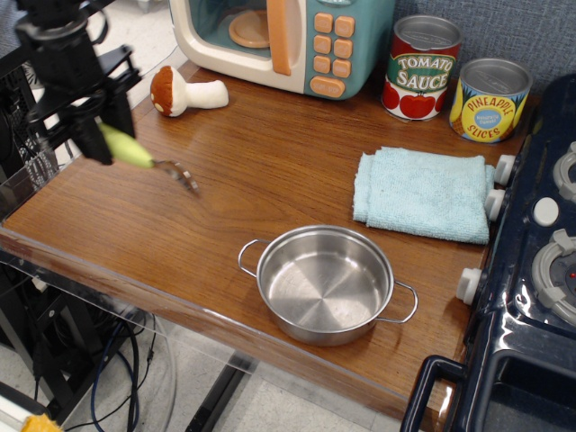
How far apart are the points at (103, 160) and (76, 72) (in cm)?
7.4
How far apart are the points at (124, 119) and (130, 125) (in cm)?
0.9
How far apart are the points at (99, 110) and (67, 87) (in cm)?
3.2
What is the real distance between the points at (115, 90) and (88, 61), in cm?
3.5
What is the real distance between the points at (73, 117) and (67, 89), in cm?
2.0
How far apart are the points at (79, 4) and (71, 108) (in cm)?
7.4
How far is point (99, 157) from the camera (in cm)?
42.5
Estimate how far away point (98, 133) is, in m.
0.413
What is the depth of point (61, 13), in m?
0.353
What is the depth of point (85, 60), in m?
0.385
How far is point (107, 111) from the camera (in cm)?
44.0
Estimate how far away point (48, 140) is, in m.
0.387
